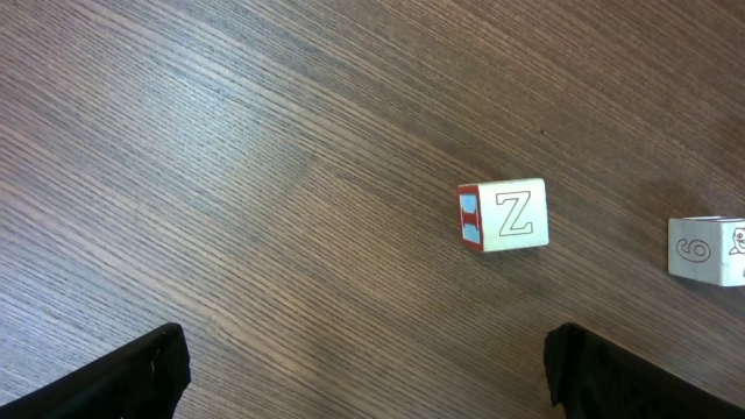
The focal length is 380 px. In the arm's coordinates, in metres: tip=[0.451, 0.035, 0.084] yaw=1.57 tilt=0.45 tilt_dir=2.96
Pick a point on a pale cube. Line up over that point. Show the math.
Pale cube: pixel (503, 205)
Where the gripper would land: (355, 274)
Gap right in the picture: about 0.062 m
Gap up in the picture: about 0.035 m
Picture right, in the arm's axes = (cos(yaw), sin(yaw)) = (cos(1.57), sin(1.57)) = (0.001, 1.000)
Picture up, in the arm's axes = (-sin(yaw), cos(yaw)) = (-1.000, 0.001)
Move = gap right * picture right + gap up * picture up = 0.062 * (0.001, 1.000) + 0.035 * (-1.000, 0.001) = (-0.035, 0.062) m
Goal = tip + move = (0.451, 0.035) + (-0.035, 0.062) = (0.416, 0.097) m
Distance to move = sqrt((-0.035)^2 + 0.062^2) = 0.071 m
Lined up to begin with (within 0.02 m)? 0.071 >= 0.02, so no
